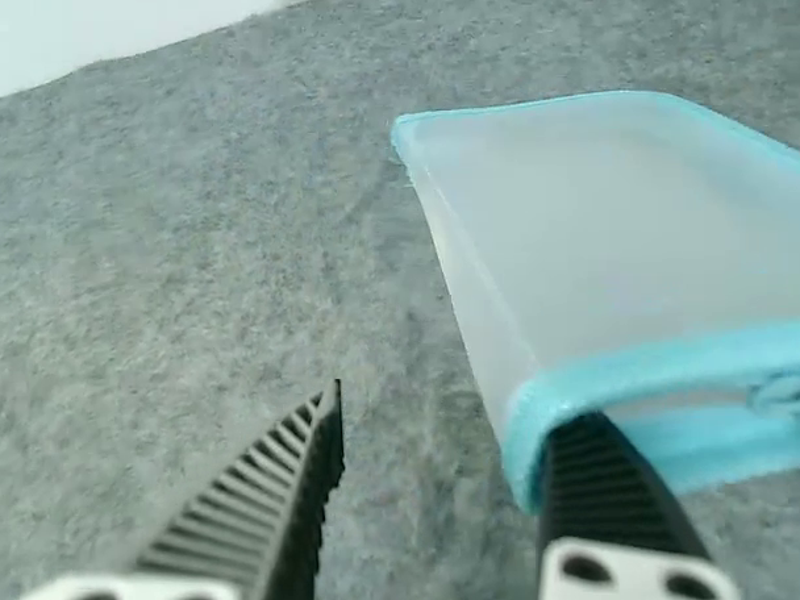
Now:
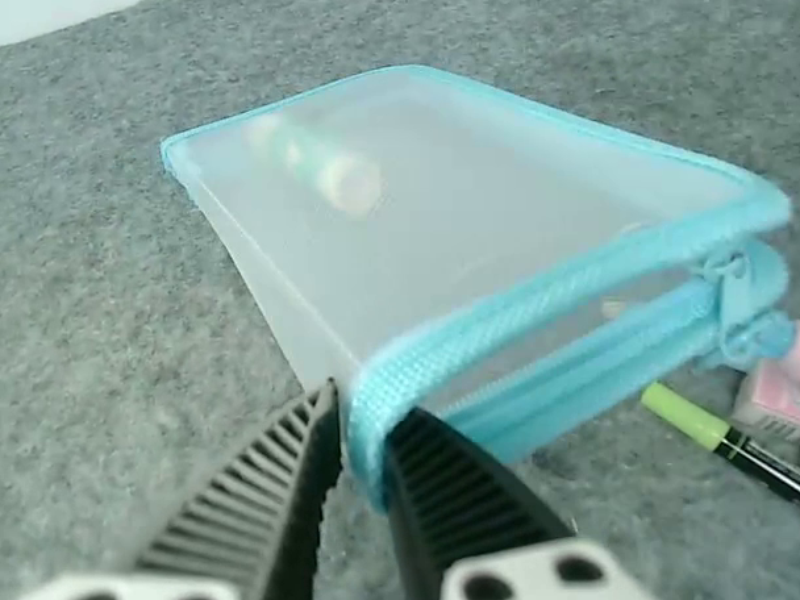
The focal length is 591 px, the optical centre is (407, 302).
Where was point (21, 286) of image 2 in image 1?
[139, 285]
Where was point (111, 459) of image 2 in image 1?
[219, 448]
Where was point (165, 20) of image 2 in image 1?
[271, 36]
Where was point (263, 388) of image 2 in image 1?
[357, 392]
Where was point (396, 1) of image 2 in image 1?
[490, 22]
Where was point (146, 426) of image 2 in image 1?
[251, 420]
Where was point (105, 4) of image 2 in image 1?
[214, 20]
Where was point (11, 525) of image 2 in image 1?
[129, 502]
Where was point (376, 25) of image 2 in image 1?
[470, 46]
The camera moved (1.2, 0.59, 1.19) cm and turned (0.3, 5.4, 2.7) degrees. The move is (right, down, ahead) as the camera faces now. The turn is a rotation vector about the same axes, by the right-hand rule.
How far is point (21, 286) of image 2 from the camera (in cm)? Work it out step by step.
In image 1: (139, 285)
Lens distortion: small
With the camera's turn undone = (139, 285) rotated by (-0.3, -5.4, -2.7) degrees = (68, 302)
Shift in x = 68 − 21 = 47 px
Pixels from centre = 68 − 407 = -339 px
Depth = (focal length × move right − pixels from centre × move ahead) / shift = (591 × 1.2 − (-339) × 1.19) / 47 = (709.2 − (-403.41)) / 47 = 1112.61 / 47 = 23.7 cm
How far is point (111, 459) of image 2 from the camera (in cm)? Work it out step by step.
In image 1: (219, 448)
Lens distortion: small
With the camera's turn undone = (219, 448) rotated by (-0.3, -5.4, -2.7) degrees = (163, 467)
Shift in x = 163 − 111 = 52 px
Pixels from centre = 163 − 407 = -244 px
Depth = (focal length × move right − pixels from centre × move ahead) / shift = (591 × 1.2 − (-244) × 1.19) / 52 = (709.2 − (-290.36)) / 52 = 999.56 / 52 = 19.2 cm
